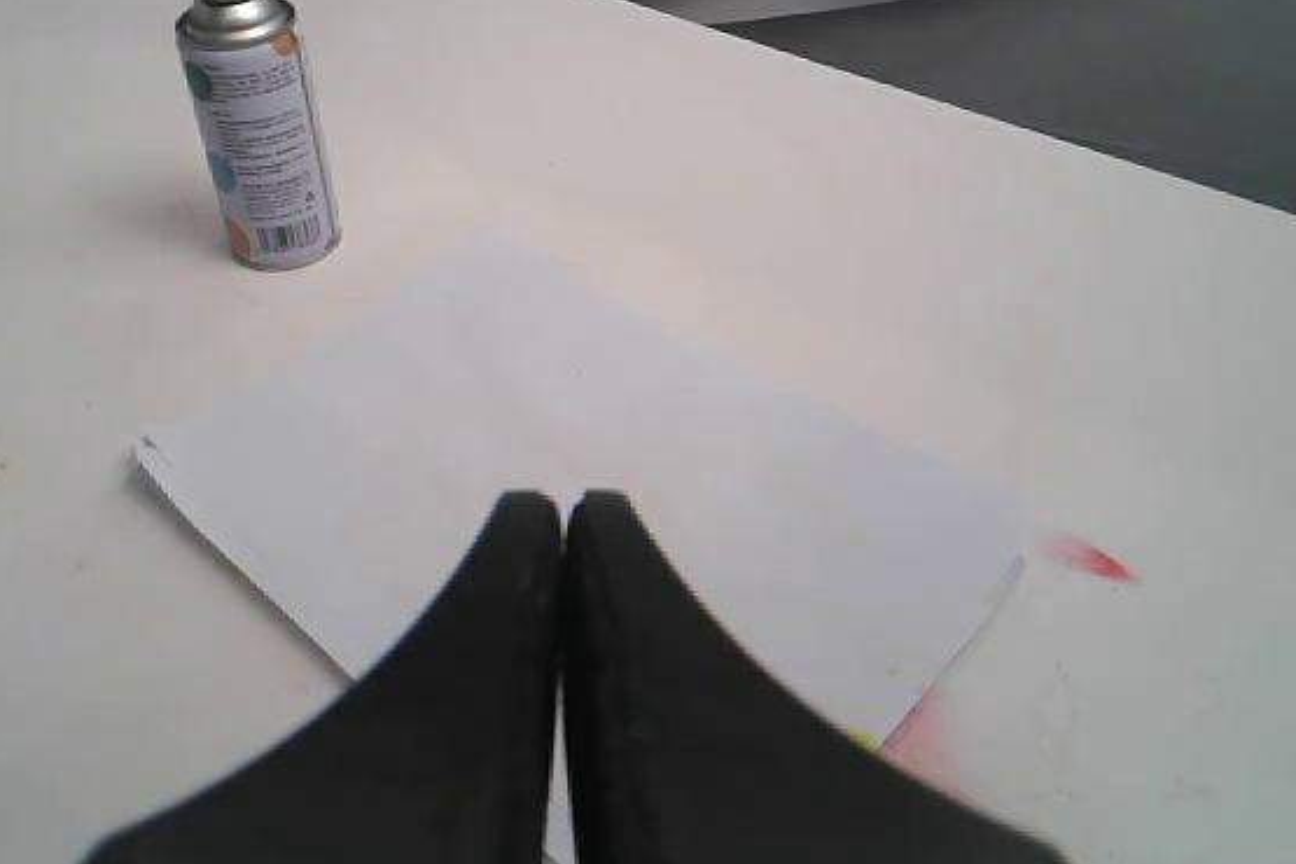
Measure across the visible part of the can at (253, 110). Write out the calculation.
Actual size: about 5.7 cm
Edge pixels: (199, 123), (315, 97)
Apparent size = sqrt((315 - 199)^2 + (123 - 97)^2) = 119 px
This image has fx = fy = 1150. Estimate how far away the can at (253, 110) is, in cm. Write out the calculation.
Distance = focal length * actual size / apparent size = 1150 * 5.7 / 119 = 55.1 cm
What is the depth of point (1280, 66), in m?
0.833
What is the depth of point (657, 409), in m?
0.511
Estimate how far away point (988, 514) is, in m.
0.456
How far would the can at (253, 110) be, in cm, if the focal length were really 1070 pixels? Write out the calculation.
Distance = focal length * actual size / apparent size = 1070 * 5.7 / 119 = 51.3 cm
